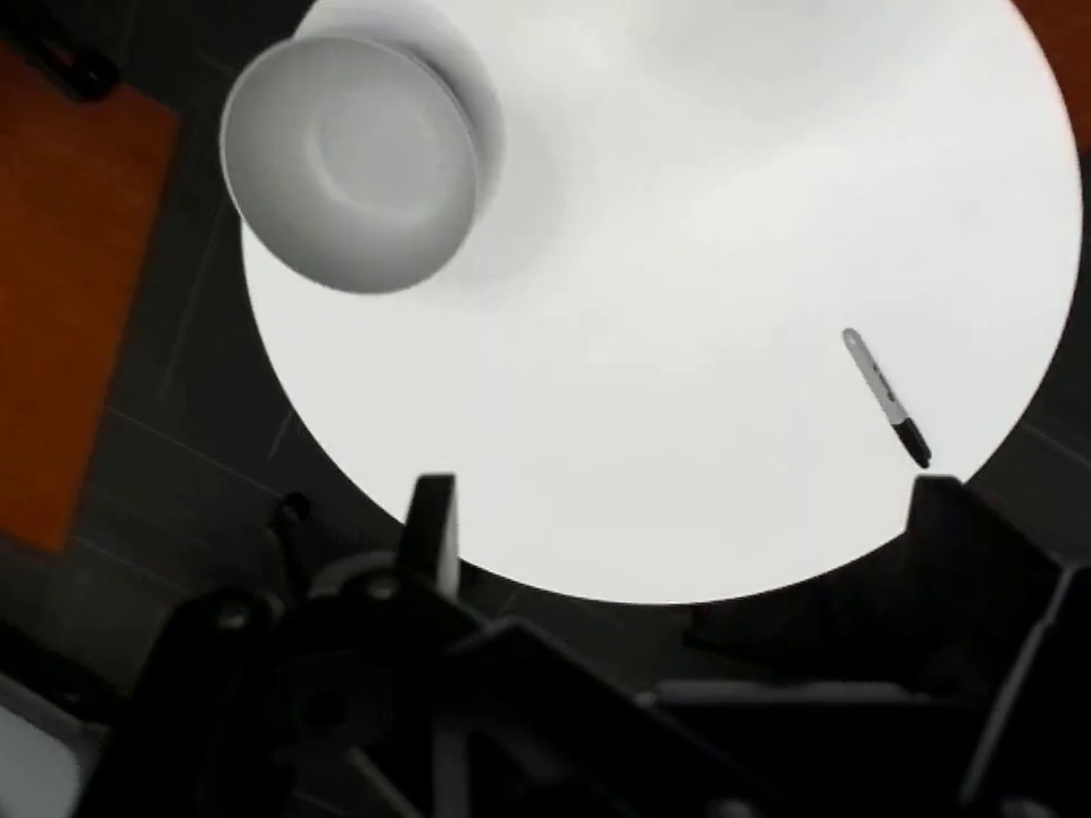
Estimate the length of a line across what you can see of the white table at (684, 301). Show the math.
Actual size ≈ 59.8 cm
Opposite edges: (251, 301), (1068, 301)
Size in pixels = 1068 − 251 = 817 px
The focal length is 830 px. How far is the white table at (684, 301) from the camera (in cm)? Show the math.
Distance from the camera = focal length × actual size ÷ size in pixels = 830 × 59.8 ÷ 817 = 60.8 cm
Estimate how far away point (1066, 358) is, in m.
1.319
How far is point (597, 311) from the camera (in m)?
0.634
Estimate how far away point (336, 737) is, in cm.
11.6
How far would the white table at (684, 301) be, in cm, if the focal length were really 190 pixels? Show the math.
Distance from the camera = focal length × actual size ÷ size in pixels = 190 × 59.8 ÷ 817 = 13.9 cm
